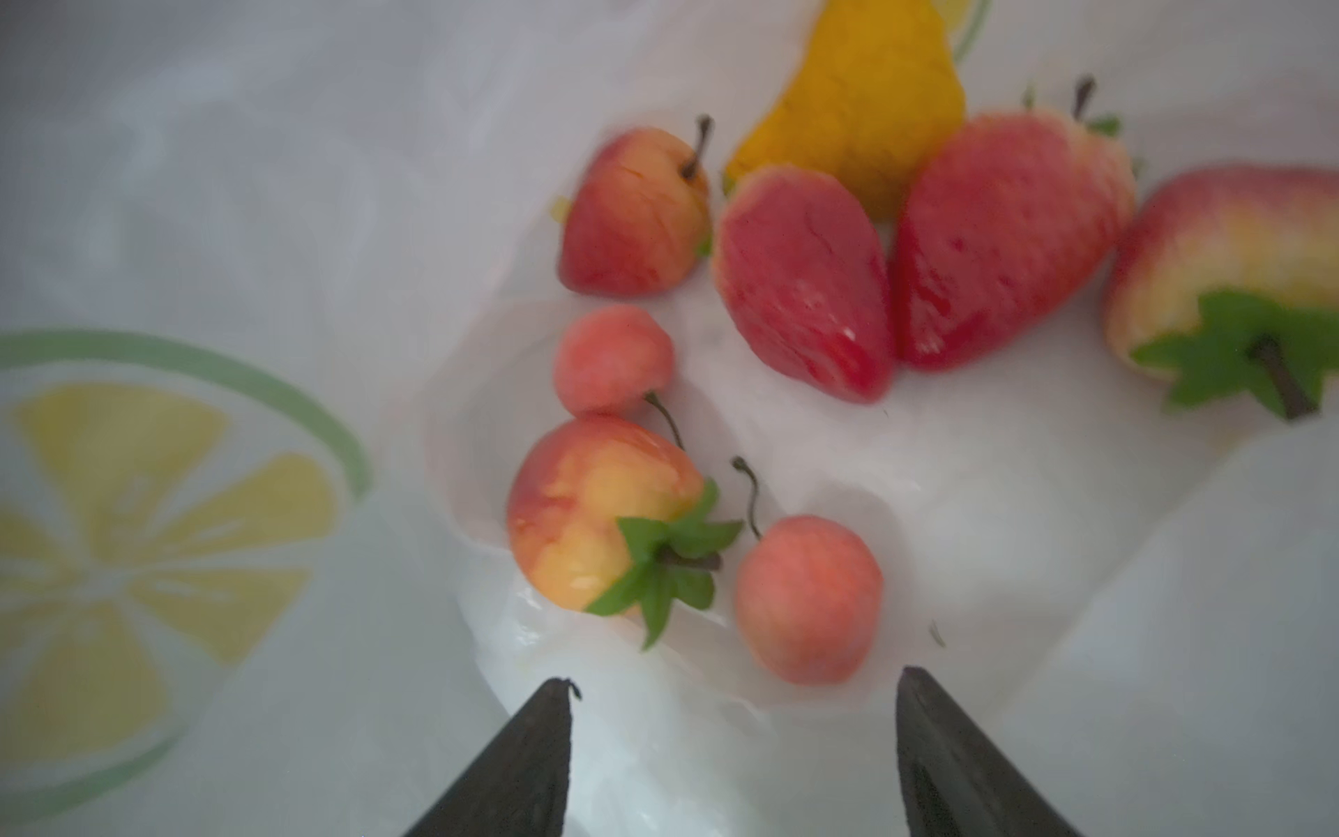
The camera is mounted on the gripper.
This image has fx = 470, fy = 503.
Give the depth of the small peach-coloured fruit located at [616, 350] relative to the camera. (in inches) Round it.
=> ~6 in
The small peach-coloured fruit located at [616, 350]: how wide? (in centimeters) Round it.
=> ~4 cm
